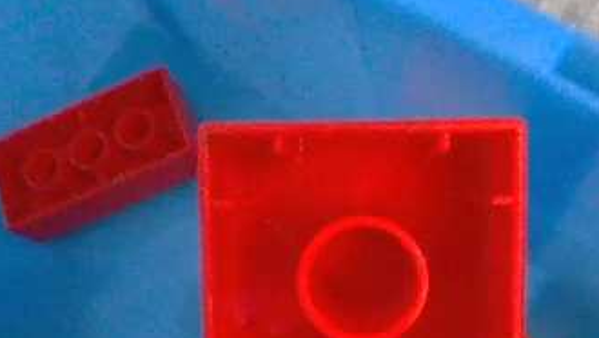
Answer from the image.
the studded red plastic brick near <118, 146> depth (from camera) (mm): 226
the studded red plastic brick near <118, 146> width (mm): 36
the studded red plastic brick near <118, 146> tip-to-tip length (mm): 66
